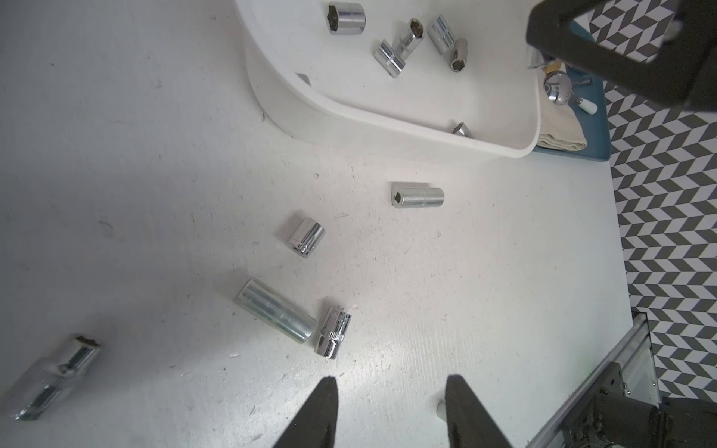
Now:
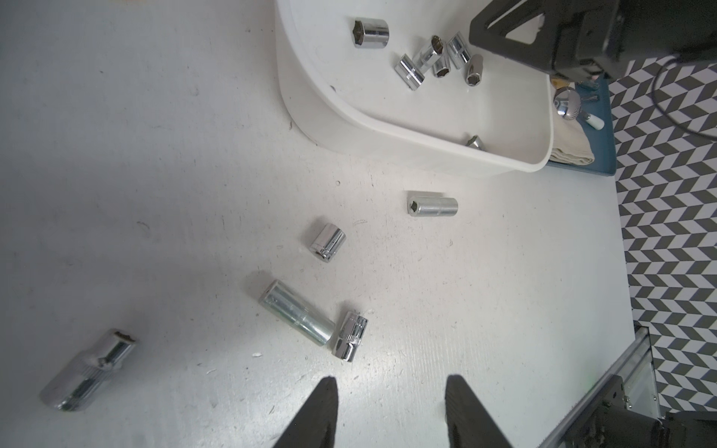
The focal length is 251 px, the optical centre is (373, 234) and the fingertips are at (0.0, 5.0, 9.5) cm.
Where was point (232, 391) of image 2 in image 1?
[209, 393]
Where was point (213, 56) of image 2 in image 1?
[175, 45]
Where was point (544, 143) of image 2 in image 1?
[531, 128]
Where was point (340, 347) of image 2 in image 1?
[322, 344]
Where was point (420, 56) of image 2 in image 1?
[400, 41]
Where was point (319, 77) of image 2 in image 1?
[286, 69]
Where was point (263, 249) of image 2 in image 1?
[238, 247]
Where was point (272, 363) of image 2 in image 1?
[251, 363]
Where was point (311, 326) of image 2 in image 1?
[290, 323]
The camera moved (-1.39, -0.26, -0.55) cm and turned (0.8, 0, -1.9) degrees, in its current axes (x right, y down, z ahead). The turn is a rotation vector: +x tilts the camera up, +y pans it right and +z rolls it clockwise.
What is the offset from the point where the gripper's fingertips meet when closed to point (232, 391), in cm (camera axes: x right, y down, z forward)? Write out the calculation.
In image 1: (209, 393)
Lens distortion: small
With the camera's turn undone = (209, 393) rotated by (-0.8, 0, 1.9) degrees = (202, 392)
Parallax in x = 202 - 232 = -30 px
Pixels from centre = 202 - 373 = -171 px
Depth = (focal length × move right - pixels from centre × move ahead) / parallax = (251 × (-1.39) - (-171) × (-0.55)) / (-30) = (-348.89 - 94.05) / (-30) = -442.94 / (-30) = 14.8 cm
Right of the camera ≈ -8.4 cm
Down from the camera ≈ 8.7 cm
Offset = (right, down, depth) - fingertips = (-8.4, 8.7, 14.8) - (0.0, 5.0, 9.5) = (-8.4, 3.7, 5.3) cm
Between the fingers? no
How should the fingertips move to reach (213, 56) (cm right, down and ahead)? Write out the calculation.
In image 1: (175, 45)
Lens distortion: small
With the camera's turn undone = (175, 45) rotated by (-0.8, 0, 1.9) degrees = (183, 44)
Parallax in x = 183 - 213 = -30 px
Pixels from centre = 183 - 373 = -190 px
Depth = (focal length × move right - pixels from centre × move ahead) / parallax = (251 × (-1.39) - (-190) × (-0.55)) / (-30) = (-348.89 - 104.5) / (-30) = -453.39 / (-30) = 15.1 cm
Right of the camera ≈ -9.7 cm
Down from the camera ≈ -10.1 cm
Offset = (right, down, depth) - fingertips = (-9.7, -10.1, 15.1) - (0.0, 5.0, 9.5) = (-9.7, -15.1, 5.6) cm
Between the fingers? no
